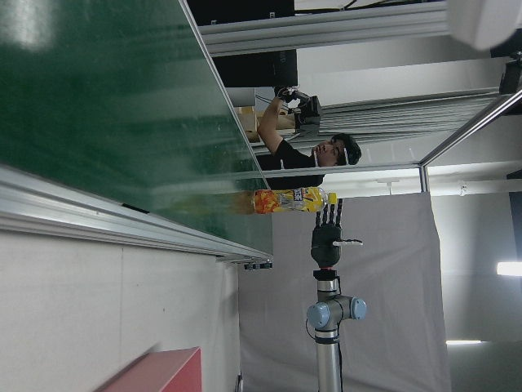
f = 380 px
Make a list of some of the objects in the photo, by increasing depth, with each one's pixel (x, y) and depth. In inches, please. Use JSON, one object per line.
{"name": "red box", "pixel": [179, 370], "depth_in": 29.3}
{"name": "gray curtain", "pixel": [400, 345], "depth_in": 66.0}

